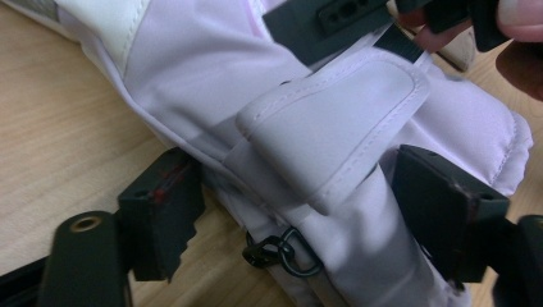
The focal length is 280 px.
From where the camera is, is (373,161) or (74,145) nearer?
(373,161)

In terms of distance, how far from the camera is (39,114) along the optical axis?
0.10 metres

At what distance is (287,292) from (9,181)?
0.325 feet

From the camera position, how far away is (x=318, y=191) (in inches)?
2.55

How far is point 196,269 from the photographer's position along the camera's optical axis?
9.6 centimetres

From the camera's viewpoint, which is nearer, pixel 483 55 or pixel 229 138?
pixel 229 138

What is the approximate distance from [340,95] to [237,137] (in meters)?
0.03

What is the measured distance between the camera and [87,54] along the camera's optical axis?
11.4cm

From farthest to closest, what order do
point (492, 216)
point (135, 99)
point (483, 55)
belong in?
point (483, 55)
point (135, 99)
point (492, 216)

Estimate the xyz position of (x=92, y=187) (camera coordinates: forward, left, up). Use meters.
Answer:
(0.098, 0.063, -0.012)

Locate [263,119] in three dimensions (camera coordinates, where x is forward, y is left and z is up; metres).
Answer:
(0.066, 0.002, 0.008)

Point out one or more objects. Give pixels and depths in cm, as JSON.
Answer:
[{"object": "small black clip", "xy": [282, 252], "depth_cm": 7.7}]

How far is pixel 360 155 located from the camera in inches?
2.70

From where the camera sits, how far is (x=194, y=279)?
9.5cm

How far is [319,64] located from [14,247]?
116mm

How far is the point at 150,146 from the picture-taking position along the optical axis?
0.11m

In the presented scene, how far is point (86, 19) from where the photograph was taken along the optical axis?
0.306ft

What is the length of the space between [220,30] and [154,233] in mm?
60
